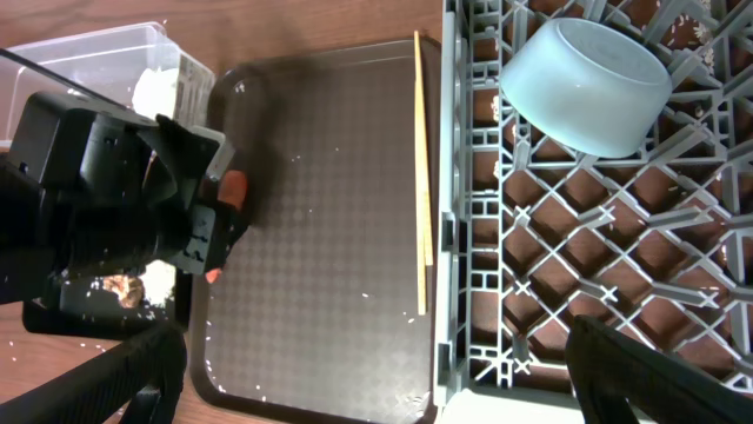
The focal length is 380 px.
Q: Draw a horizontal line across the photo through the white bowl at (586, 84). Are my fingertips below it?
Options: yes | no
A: yes
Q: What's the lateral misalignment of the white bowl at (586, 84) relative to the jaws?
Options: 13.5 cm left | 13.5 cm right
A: 13.5 cm right
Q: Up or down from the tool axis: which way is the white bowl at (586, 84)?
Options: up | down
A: up
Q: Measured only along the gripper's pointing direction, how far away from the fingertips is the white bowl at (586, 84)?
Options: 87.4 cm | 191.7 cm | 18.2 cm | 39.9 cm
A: 18.2 cm
